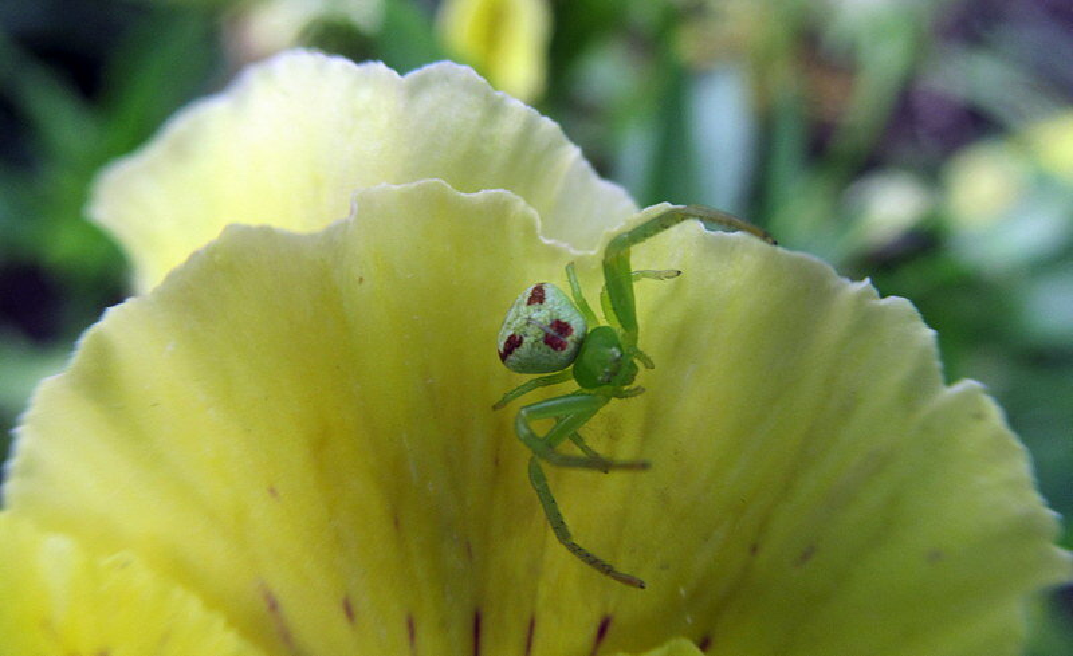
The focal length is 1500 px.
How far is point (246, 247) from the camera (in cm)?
5.4
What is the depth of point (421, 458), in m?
0.057
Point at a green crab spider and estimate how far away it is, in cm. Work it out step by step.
Location: (586, 361)
Opposite edges: (549, 522), (672, 208)
Apparent size = √((672 - 549)² + (522 - 208)²) = 337 px
Actual size ≈ 1.3 cm
Distance from the camera = focal length · actual size / apparent size = 1500 · 1.3 / 337 = 5.8 cm
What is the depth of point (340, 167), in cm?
6.3
